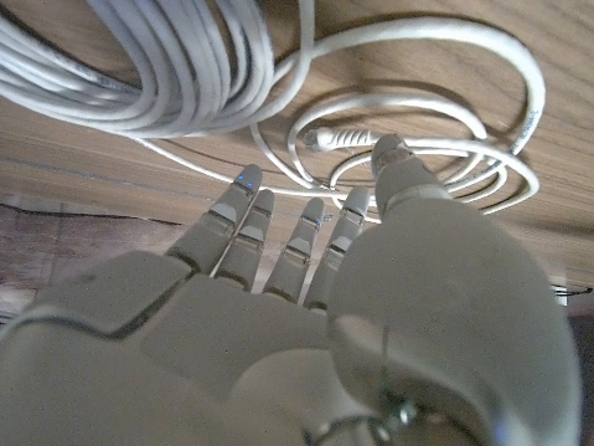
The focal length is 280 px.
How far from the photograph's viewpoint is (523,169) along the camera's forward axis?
16.3 cm

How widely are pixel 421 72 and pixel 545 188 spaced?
0.166m

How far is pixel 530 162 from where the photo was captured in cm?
18.1

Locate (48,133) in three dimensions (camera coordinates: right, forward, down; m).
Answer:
(-0.211, 0.232, -0.070)

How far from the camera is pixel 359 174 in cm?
23.1

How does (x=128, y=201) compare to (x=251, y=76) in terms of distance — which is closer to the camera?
(x=251, y=76)

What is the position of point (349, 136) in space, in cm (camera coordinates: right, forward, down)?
(2.9, 15.7, -4.5)

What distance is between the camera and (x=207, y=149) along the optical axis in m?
0.223

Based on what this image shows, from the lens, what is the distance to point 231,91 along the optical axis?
0.138m

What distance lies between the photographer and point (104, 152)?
0.257m

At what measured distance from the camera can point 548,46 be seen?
0.342 ft

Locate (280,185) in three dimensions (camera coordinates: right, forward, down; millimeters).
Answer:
(-16, 272, -33)

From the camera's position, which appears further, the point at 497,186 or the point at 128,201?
the point at 128,201

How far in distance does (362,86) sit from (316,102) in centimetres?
2.6

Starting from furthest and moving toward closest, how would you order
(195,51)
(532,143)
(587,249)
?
(587,249)
(532,143)
(195,51)

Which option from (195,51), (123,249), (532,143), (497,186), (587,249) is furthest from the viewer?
(123,249)

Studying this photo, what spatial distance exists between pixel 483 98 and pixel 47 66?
8.24 inches

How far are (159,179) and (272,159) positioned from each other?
16.9 cm

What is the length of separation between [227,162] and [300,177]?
0.065 m

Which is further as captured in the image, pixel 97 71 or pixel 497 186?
pixel 497 186

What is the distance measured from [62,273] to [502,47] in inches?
28.18

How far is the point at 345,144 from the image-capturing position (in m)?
0.161

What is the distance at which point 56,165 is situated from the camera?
1.039 feet
